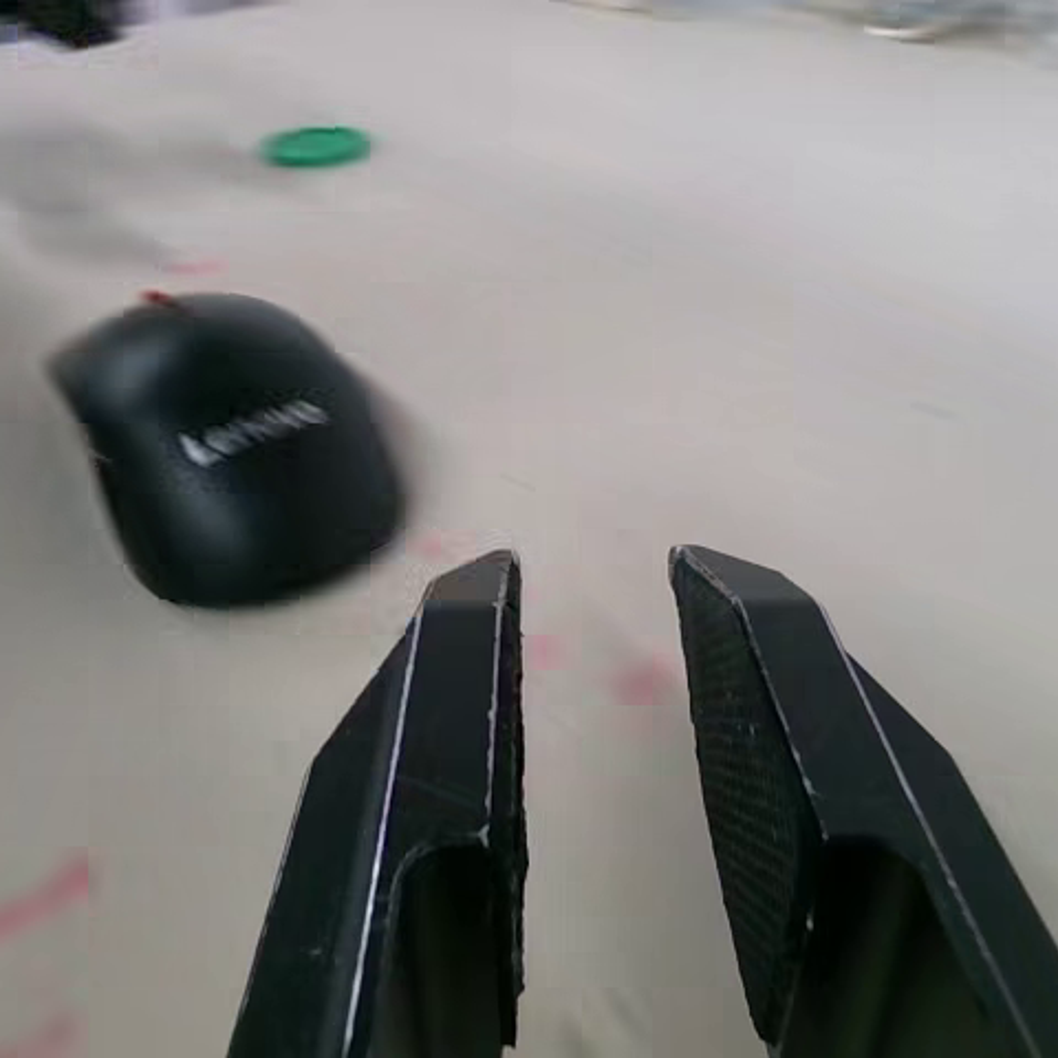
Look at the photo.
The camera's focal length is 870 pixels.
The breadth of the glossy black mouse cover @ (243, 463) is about 5.9 centimetres.
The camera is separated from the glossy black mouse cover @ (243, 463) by 17.1 centimetres.
